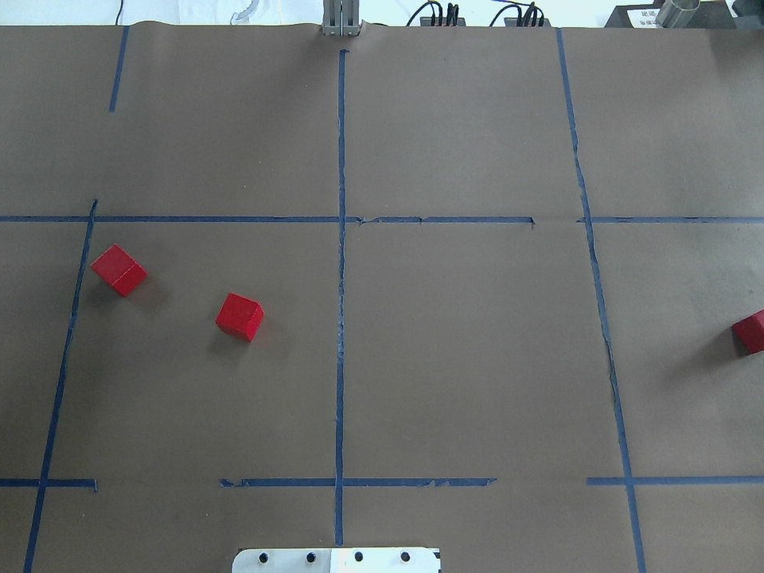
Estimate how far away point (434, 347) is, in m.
0.82
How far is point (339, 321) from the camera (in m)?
0.83
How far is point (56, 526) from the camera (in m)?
0.73
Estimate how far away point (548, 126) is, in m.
0.97
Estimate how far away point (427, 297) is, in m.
0.85
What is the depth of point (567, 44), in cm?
102.7
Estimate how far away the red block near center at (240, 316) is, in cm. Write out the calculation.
Edge pixels: (220, 306), (259, 326)
Actual size ≈ 6.2 cm
Apparent size = √((259 − 220)² + (326 − 306)²) = 44 px
Focal length ≈ 560 px
Distance = focal length × actual size ÷ apparent size = 560 × 6.2 ÷ 44 = 78.9 cm
